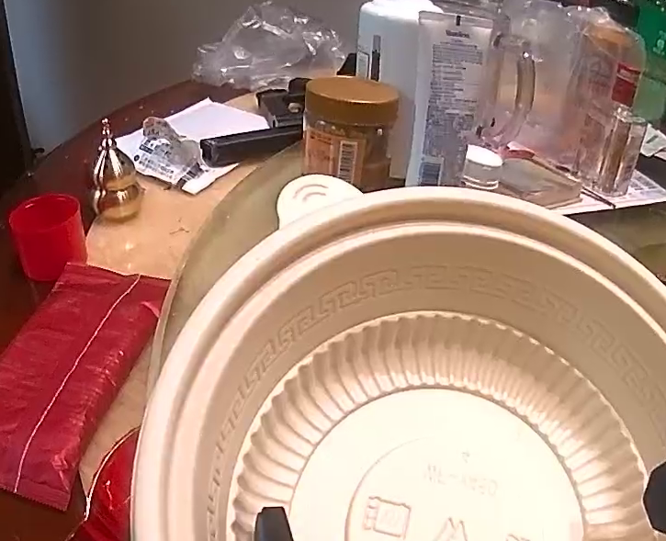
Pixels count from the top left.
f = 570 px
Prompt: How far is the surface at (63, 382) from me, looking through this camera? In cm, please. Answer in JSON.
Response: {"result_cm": 27}

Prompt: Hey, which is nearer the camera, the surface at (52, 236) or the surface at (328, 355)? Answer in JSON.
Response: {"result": "surface at (328, 355)"}

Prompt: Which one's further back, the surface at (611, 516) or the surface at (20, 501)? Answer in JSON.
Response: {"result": "surface at (20, 501)"}

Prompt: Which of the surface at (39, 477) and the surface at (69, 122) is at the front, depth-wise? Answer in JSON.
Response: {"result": "surface at (39, 477)"}

